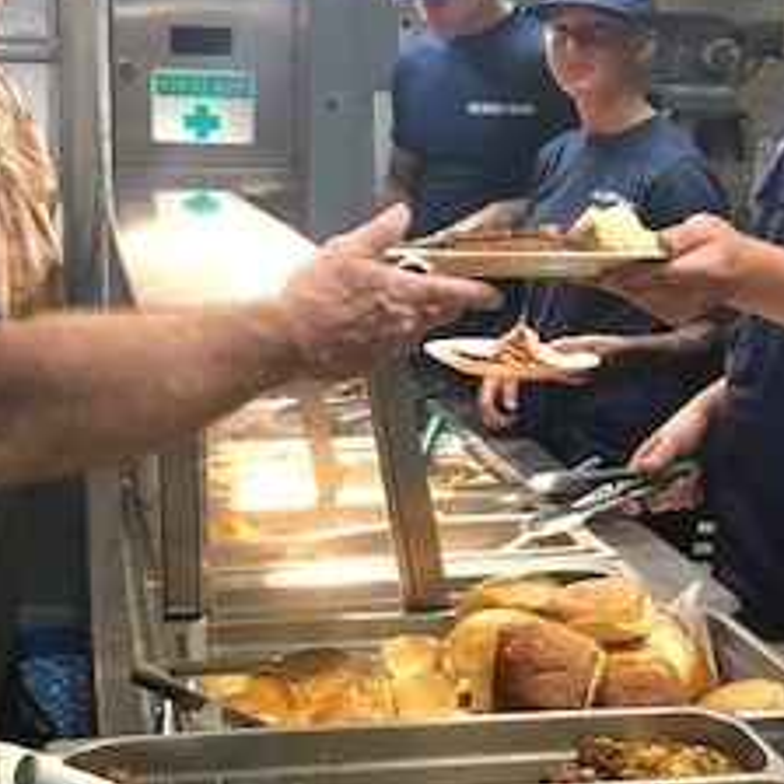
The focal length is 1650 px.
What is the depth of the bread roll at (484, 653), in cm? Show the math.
Opposite edges: (486, 610), (486, 713)
Physical size ≈ 11.9 cm
Apparent size = 713 − 610 = 103 px
Distance = focal length × physical size ÷ apparent size = 1650 × 11.9 ÷ 103 = 190.6 cm
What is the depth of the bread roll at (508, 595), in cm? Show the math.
Opposite edges: (462, 597), (557, 593)
Physical size ≈ 11.9 cm
Apparent size = √((557 − 462)² + (597 − 593)²) = 95 px
Distance = focal length × physical size ÷ apparent size = 1650 × 11.9 ÷ 95 = 206.7 cm
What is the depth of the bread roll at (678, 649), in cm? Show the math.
Opposite edges: (654, 614), (717, 683)
Physical size ≈ 10.9 cm
Apparent size = √((717 − 654)² + (683 − 614)²) = 93 px
Distance = focal length × physical size ÷ apparent size = 1650 × 10.9 ÷ 93 = 193.4 cm
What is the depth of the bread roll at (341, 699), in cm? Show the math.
Opposite edges: (295, 698), (391, 695)
Physical size ≈ 10.8 cm
Apparent size = √((391 − 295)² + (698 − 695)²) = 96 px
Distance = focal length × physical size ÷ apparent size = 1650 × 10.8 ÷ 96 = 185.6 cm
